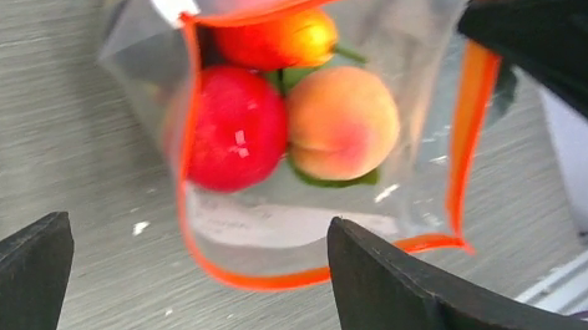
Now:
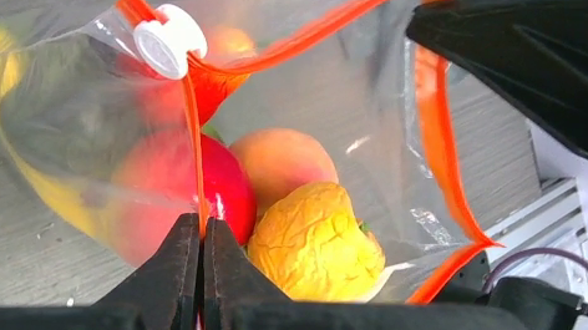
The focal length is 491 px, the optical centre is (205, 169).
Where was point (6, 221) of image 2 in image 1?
out of view
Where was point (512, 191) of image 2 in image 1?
[552, 245]
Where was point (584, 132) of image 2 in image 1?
moved
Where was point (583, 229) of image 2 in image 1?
out of view
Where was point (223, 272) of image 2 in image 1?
on the gripper
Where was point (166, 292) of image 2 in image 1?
on the gripper
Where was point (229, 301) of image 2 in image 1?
on the gripper
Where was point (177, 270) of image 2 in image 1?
on the gripper
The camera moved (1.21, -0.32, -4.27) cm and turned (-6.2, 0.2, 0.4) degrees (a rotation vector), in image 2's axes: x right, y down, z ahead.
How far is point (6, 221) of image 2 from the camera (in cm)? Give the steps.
Same point in image 1: out of view, so can't triangulate
Depth by eye ~ 35.0 cm
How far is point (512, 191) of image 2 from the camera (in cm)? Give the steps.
Same point in image 1: (552, 245)
Lens distortion: small
With the camera's turn undone = (552, 245) rotated by (6.2, -0.2, -0.4) degrees = (546, 189)
Parallax in x = 546 - 512 = 34 px
Pixels from centre = 546 - 205 = 341 px
Depth = (focal length * move right - pixels from centre * move ahead) / parallax = (491 * 1.21 - 341 * (-4.27)) / 34 = (594.11 - (-1456.07)) / 34 = 2050.18 / 34 = 60.3 cm
